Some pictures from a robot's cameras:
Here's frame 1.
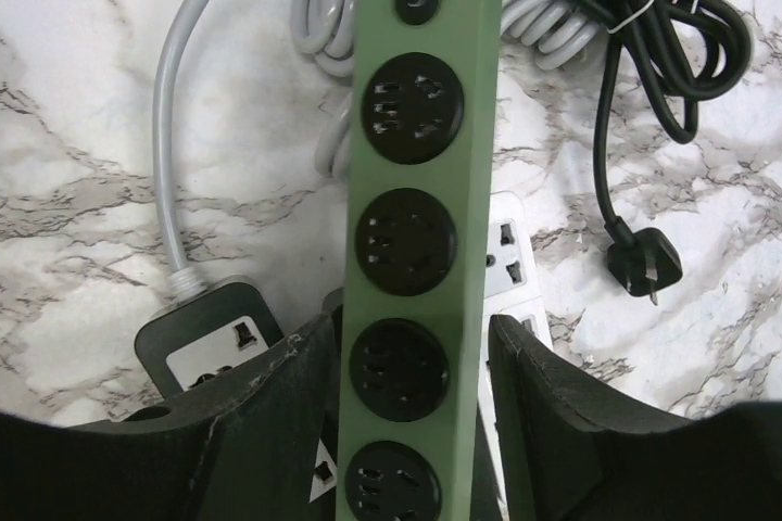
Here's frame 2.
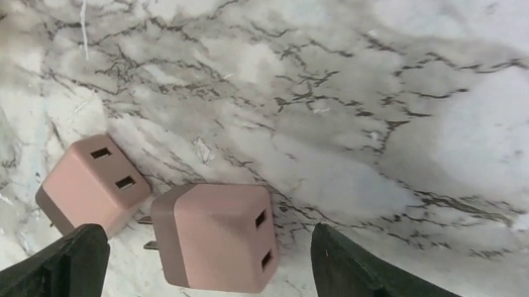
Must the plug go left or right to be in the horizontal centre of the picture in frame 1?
Left
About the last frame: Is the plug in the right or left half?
Left
